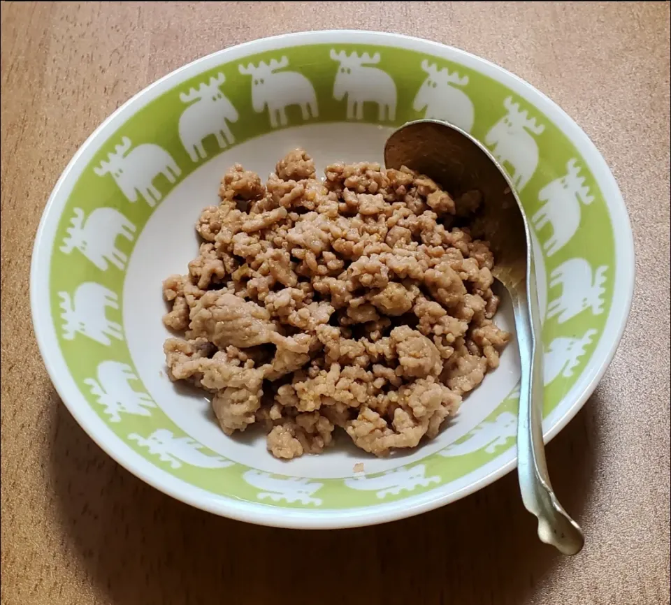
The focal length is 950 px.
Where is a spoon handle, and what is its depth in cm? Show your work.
Pixel: (532, 428)
Opposite edges: (528, 256), (562, 552)
Apparent span = √((562 − 528)² + (552 − 256)²) = 298 px
Actual span ≈ 9.2 cm
Distance from the camera = focal length × actual span ÷ apparent span = 950 × 9.2 ÷ 298 = 29.3 cm
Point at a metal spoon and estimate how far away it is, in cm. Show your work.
Pixel: (521, 283)
Opposite edges: (451, 126), (573, 552)
Apparent span = √((573 − 451)² + (552 − 126)²) = 443 px
Actual span ≈ 16.0 cm
Distance from the camera = focal length × actual span ÷ apparent span = 950 × 16.0 ÷ 443 = 34.3 cm
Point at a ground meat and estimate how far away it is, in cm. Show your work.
Pixel: (333, 306)
Opposite edges: (166, 314), (495, 303)
Apparent span = √((495 − 166)² + (314 − 303)²) = 329 px
Actual span ≈ 11.8 cm
Distance from the camera = focal length × actual span ÷ apparent span = 950 × 11.8 ÷ 329 = 34.1 cm
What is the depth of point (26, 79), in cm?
43.1
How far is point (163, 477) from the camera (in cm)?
29.9
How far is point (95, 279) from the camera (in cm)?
33.8
